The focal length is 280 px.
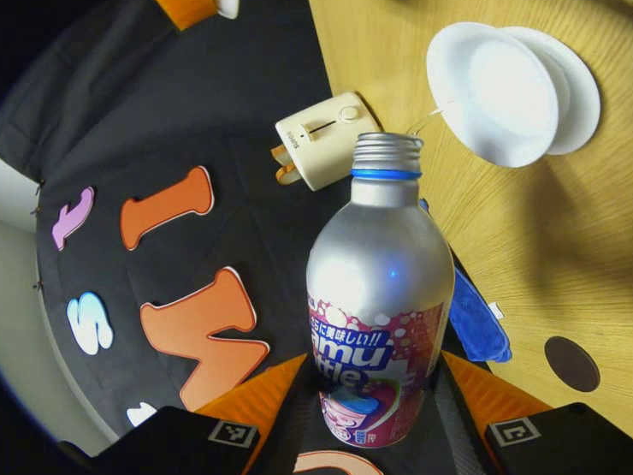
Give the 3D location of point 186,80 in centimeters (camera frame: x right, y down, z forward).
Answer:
(-35.9, -44.9, 53.4)

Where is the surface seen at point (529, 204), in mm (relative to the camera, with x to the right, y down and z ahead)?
(176, -34, 176)

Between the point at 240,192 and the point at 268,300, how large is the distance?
0.284 meters

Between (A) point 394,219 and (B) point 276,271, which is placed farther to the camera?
(B) point 276,271

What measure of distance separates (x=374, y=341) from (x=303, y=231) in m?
0.511

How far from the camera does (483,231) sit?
0.277m

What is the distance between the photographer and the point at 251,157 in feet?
2.068

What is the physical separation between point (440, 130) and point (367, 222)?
24.5 centimetres

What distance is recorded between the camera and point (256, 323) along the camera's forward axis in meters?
0.529

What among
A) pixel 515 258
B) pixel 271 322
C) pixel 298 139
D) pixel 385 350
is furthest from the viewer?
pixel 271 322

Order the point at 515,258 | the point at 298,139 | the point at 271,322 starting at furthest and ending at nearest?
the point at 271,322, the point at 298,139, the point at 515,258

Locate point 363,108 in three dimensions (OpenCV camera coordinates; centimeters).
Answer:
(7.1, -25.1, 41.5)

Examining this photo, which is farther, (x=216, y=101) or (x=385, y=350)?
(x=216, y=101)

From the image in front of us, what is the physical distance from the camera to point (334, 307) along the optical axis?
0.093 m

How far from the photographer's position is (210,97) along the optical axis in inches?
21.79

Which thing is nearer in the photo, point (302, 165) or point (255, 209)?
point (302, 165)

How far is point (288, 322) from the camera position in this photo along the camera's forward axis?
1.725 feet

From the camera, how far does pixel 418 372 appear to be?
9.7 cm

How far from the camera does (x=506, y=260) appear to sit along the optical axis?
0.817 ft

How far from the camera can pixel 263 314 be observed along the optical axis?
537 mm

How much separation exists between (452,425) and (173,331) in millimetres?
636

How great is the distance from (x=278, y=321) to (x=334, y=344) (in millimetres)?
463

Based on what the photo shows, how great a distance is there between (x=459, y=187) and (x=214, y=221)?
53.1 cm
